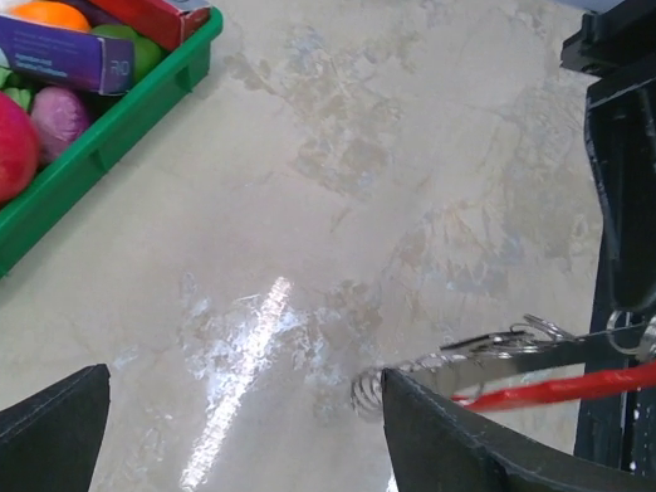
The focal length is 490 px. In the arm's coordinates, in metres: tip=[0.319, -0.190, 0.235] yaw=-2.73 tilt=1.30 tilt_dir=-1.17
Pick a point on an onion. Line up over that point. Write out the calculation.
Onion: at (59, 116)
Where the gripper would land: (246, 468)
Offset right in the image ≈ -0.153 m
Offset up in the image ≈ 0.257 m
Image right, in the arm's axes = (cos(yaw), sin(yaw)) = (cos(-2.73), sin(-2.73)) = (-0.916, -0.400)
Image up, in the arm's axes = (-sin(yaw), cos(yaw)) = (0.400, -0.916)
Move = offset right * image right + offset up * image up = -0.153 * (-0.916, -0.400) + 0.257 * (0.400, -0.916) = (0.243, -0.174) m
New position = tip + move = (0.319, -0.190) + (0.243, -0.174) = (0.562, -0.364) m
Length of the move = sqrt(0.243^2 + (-0.174)^2) = 0.299 m
Lined up before the move (within 0.02 m)? 0.299 >= 0.02, so no
